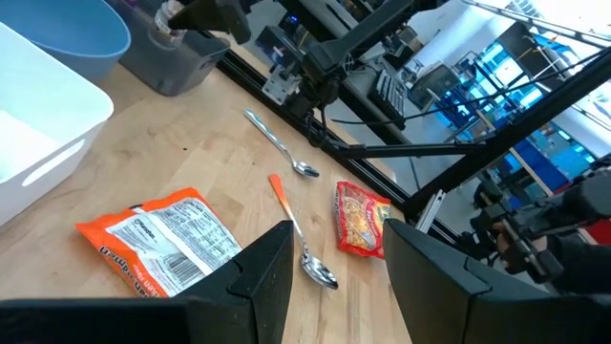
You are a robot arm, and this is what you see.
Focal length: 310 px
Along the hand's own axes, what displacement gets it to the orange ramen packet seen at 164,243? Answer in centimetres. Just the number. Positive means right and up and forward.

[-13.7, -9.4, 13.9]

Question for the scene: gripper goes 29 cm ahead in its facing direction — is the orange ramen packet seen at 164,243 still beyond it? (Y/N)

N

